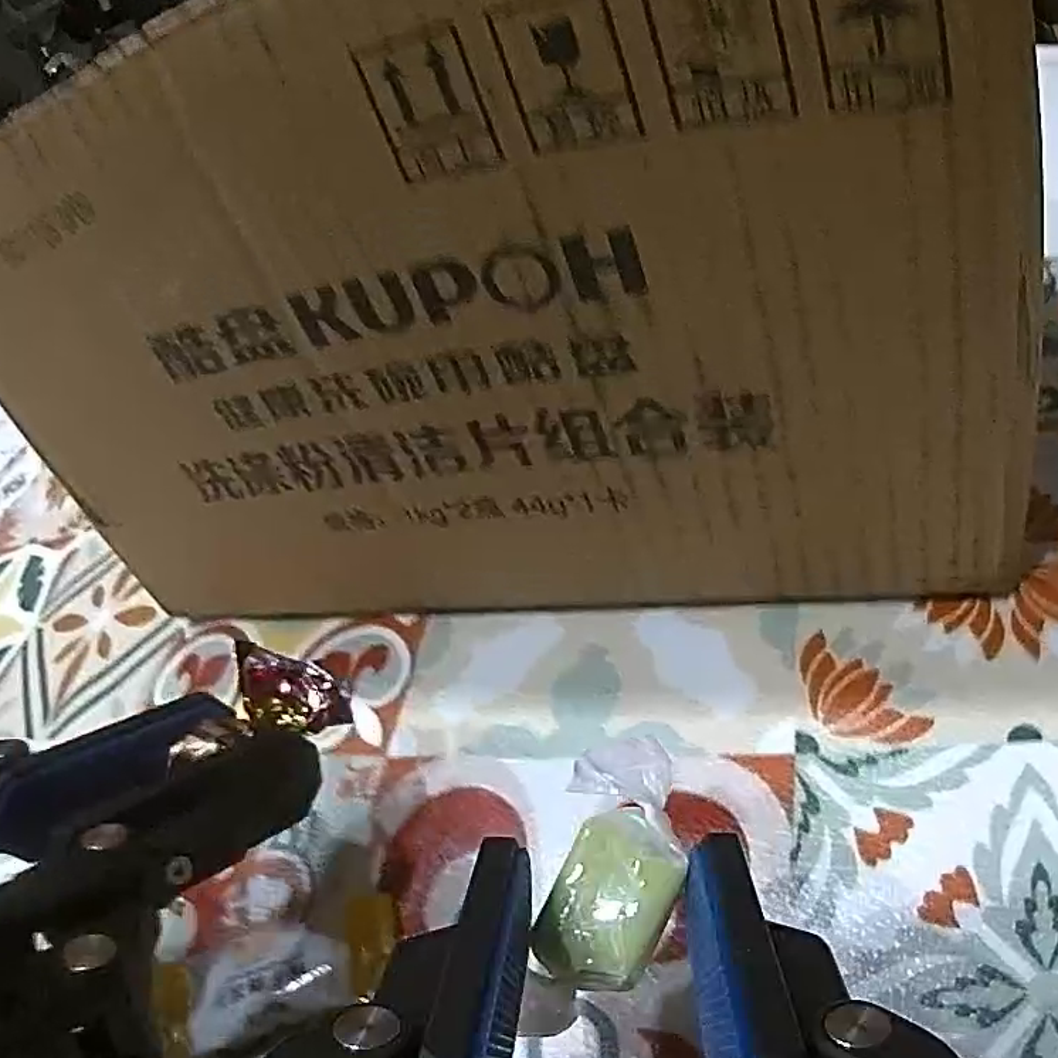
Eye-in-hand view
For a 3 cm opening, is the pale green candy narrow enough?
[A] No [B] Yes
[B]
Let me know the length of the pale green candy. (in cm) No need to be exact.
3 cm
